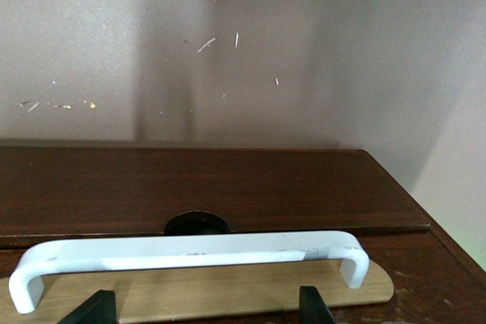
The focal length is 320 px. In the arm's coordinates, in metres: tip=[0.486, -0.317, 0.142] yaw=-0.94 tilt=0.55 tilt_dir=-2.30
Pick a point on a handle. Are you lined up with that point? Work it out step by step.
Handle: at (191, 253)
Spot straight below the gripper: (193, 152)
Offset right in the picture ~ -0.005 m
Offset up in the picture ~ 0.039 m (measured parallel to the ground, though from here the point appears below the landing spot)
Picture right, in the arm's axes = (cos(yaw), sin(yaw)) = (cos(-0.94), sin(-0.94)) = (0.590, -0.808)
Picture up, in the arm's axes = (-sin(yaw), cos(yaw)) = (0.808, 0.590)
Move = offset right * picture right + offset up * picture up = -0.005 * (0.590, -0.808) + 0.039 * (0.808, 0.590) = (0.029, 0.027) m
Target = tip + move = (0.486, -0.317) + (0.029, 0.027) = (0.515, -0.290) m
Distance to move = sqrt(0.029**2 + 0.027**2) = 0.040 m
Lined up (within 0.02 m)? 0.040 >= 0.02, so no
